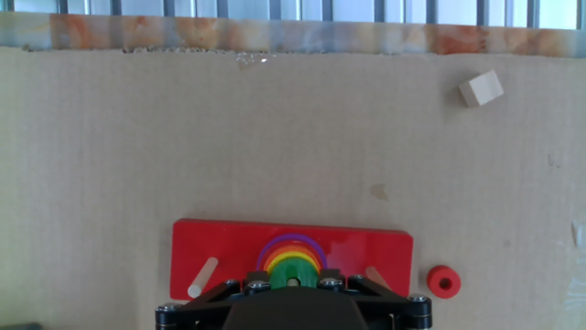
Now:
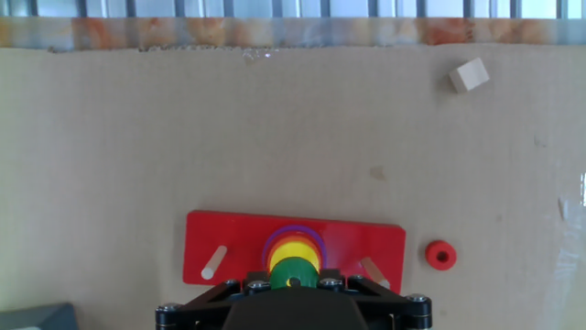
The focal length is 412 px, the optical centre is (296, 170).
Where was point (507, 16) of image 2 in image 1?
[524, 26]
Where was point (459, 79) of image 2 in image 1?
[470, 92]
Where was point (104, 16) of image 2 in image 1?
[86, 13]
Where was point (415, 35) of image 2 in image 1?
[424, 43]
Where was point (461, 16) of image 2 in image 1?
[473, 23]
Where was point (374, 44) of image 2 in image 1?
[380, 52]
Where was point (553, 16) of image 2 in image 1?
[573, 27]
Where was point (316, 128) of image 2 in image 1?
[314, 141]
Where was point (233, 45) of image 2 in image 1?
[226, 48]
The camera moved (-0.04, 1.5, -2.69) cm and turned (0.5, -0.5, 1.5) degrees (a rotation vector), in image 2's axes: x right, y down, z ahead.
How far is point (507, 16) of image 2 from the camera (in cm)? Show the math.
Same point in image 1: (524, 26)
Lens distortion: small
With the camera's turn undone = (524, 26) rotated by (-0.5, 0.5, -1.5) degrees = (524, 23)
Shift in x = 524 - 507 = 17 px
Pixels from centre = 524 - 296 = 228 px
Depth = (focal length * move right - pixels from centre * move ahead) / shift = (412 * (-0.04) - 228 * (-2.69)) / 17 = (-16.48 - (-613.32)) / 17 = 596.84 / 17 = 35.1 cm
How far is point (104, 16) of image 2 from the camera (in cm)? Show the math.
Same point in image 1: (86, 13)
Lens distortion: small
With the camera's turn undone = (86, 13) rotated by (-0.5, 0.5, -1.5) degrees = (87, 23)
Shift in x = 87 - 104 = -17 px
Pixels from centre = 87 - 296 = -209 px
Depth = (focal length * move right - pixels from centre * move ahead) / shift = (412 * (-0.04) - (-209) * (-2.69)) / (-17) = (-16.48 - 562.21) / (-17) = -578.69 / (-17) = 34.0 cm
